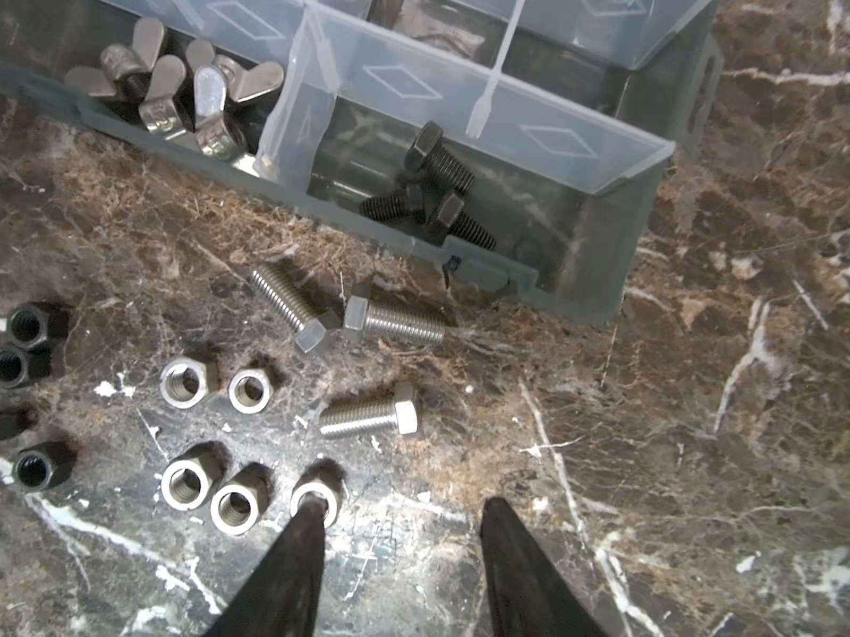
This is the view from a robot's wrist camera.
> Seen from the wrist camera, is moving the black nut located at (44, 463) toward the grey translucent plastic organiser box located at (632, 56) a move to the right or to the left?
right
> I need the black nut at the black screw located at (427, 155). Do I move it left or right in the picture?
right
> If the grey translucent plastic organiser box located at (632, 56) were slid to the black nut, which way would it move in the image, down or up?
down
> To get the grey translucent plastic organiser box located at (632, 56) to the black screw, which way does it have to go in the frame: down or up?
down
